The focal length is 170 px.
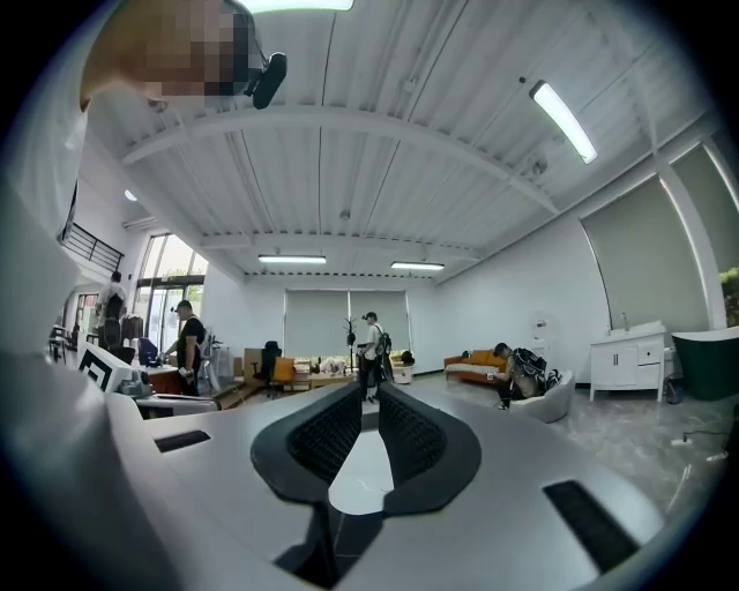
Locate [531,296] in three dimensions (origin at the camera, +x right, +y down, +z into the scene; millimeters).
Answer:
(2896, -48, 2460)

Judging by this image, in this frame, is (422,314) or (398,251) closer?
(398,251)

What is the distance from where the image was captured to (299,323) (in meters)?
4.336

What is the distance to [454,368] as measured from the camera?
3557 mm

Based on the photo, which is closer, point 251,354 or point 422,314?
point 251,354

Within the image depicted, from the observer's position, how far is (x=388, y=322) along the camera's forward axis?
4.888 metres

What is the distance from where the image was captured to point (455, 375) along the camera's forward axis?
357.3 centimetres

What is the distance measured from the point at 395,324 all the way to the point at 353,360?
60.43 inches

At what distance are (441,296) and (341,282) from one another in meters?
2.986

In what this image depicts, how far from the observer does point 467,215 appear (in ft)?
7.777

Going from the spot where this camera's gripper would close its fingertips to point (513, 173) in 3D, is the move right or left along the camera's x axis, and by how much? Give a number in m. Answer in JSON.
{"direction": "right", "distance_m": 1.640}

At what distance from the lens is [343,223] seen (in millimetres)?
2534

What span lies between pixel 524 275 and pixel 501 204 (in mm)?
1427

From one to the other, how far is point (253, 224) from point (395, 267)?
258.5 cm

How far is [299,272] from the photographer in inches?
170.67

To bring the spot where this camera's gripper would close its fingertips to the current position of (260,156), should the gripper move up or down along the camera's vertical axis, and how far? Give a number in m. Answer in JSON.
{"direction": "up", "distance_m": 1.480}

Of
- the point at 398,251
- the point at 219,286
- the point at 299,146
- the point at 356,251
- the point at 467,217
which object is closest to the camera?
the point at 299,146

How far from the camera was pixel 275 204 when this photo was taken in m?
1.989

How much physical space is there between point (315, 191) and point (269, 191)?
1.881 ft

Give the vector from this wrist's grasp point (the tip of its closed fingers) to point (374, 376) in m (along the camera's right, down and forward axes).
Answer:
(0.093, 1.448, 3.066)

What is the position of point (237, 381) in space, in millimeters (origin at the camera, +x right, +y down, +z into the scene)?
(-3138, 1958, 3295)

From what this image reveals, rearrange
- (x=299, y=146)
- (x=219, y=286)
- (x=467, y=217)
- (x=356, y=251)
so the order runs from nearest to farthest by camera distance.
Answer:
(x=299, y=146)
(x=467, y=217)
(x=356, y=251)
(x=219, y=286)

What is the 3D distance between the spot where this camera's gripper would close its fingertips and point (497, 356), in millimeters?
2608

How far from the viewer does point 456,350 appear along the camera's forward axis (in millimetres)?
4324

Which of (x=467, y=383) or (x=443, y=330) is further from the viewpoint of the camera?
(x=443, y=330)

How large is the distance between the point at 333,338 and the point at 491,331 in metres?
3.804

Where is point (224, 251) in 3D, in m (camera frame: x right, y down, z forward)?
(-2.942, -0.966, 2.852)
